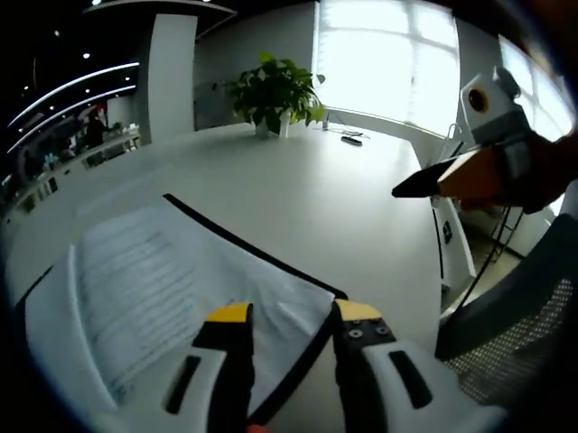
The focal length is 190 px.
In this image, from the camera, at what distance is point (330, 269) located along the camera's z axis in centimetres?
17.3

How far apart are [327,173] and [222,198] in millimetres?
222

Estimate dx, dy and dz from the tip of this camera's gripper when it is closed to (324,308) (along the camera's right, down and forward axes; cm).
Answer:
(2.1, 1.1, 1.3)

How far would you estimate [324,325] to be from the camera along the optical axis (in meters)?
0.12

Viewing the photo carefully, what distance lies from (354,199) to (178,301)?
277 mm

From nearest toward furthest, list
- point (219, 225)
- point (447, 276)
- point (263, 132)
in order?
point (219, 225), point (447, 276), point (263, 132)

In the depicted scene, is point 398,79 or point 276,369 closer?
point 276,369

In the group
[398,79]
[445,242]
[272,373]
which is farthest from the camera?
[398,79]

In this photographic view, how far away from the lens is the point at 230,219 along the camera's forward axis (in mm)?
230

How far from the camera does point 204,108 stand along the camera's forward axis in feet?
9.04

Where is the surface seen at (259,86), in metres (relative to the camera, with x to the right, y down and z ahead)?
(-0.122, -0.490, 0.586)

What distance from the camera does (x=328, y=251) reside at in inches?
7.62

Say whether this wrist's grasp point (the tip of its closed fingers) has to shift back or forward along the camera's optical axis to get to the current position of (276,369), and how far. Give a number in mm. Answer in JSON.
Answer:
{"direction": "back", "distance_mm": 28}

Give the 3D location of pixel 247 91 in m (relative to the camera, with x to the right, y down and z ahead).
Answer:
(-0.169, -0.479, 0.601)

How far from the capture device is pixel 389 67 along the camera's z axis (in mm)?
1410

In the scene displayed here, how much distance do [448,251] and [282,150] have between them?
1.688ft

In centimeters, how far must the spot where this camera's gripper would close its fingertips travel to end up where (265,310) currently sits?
2.5

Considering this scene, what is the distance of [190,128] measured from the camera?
2.38m

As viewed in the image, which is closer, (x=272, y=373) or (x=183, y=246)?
(x=272, y=373)

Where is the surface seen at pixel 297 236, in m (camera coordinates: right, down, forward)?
(0.006, 0.023, 0.211)

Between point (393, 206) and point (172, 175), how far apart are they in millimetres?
448

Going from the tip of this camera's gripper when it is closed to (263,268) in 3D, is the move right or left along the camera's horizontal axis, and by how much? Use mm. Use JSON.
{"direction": "left", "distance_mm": 29}

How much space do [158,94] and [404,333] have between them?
2.96 meters

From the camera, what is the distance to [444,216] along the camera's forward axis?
1.298 feet

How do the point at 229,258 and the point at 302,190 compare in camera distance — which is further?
the point at 302,190

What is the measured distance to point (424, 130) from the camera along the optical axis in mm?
1554

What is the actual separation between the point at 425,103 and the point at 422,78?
30.8cm
